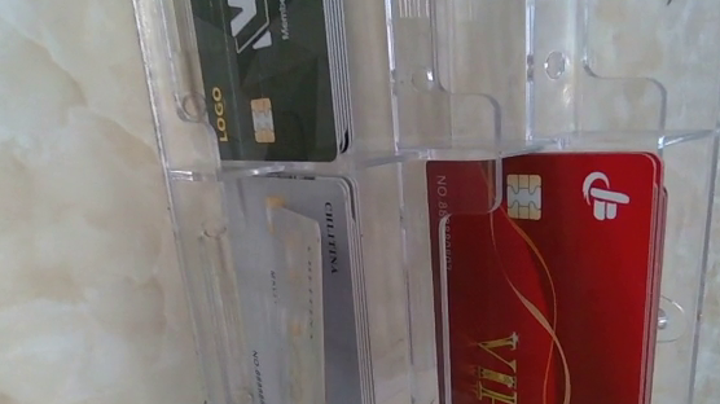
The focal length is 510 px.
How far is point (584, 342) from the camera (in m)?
0.12
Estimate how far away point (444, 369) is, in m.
0.15
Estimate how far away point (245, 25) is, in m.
0.12
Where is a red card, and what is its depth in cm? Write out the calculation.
Pixel: (547, 281)
Edges: (438, 332), (654, 332)
Size in the image = 654 - 438 = 216 px
Physical size ≈ 5.5 cm
Distance from the camera = focal length · physical size / size in the image = 510 · 5.5 / 216 = 13.0 cm
